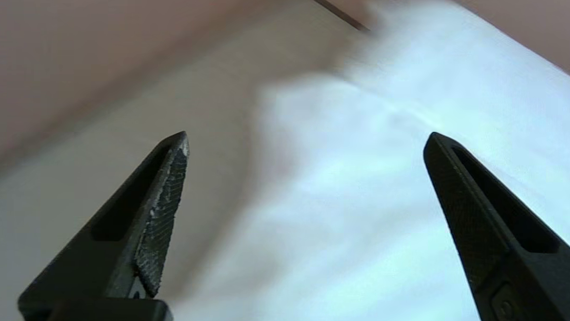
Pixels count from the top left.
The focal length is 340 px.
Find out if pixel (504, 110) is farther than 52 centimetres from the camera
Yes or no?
yes
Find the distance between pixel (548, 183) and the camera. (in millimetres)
868 millimetres
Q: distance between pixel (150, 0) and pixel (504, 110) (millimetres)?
1146 millimetres
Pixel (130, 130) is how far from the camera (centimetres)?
118.3 centimetres
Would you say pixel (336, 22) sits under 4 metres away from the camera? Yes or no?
yes
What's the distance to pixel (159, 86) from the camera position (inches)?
53.1 inches
